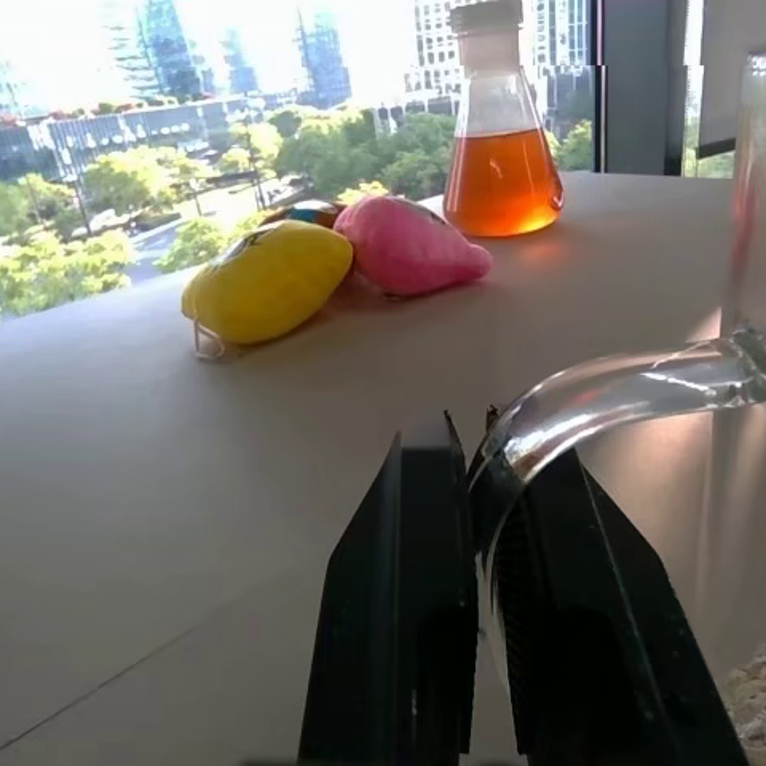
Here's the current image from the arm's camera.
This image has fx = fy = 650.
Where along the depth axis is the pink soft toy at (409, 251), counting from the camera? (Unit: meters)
approx. 0.366 m
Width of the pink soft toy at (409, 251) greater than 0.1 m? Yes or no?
no
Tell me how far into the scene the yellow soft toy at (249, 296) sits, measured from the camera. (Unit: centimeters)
approx. 33.4 cm
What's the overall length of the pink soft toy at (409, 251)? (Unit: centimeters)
approx. 7.8 cm
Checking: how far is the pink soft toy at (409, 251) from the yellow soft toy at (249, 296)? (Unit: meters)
approx. 0.094 m
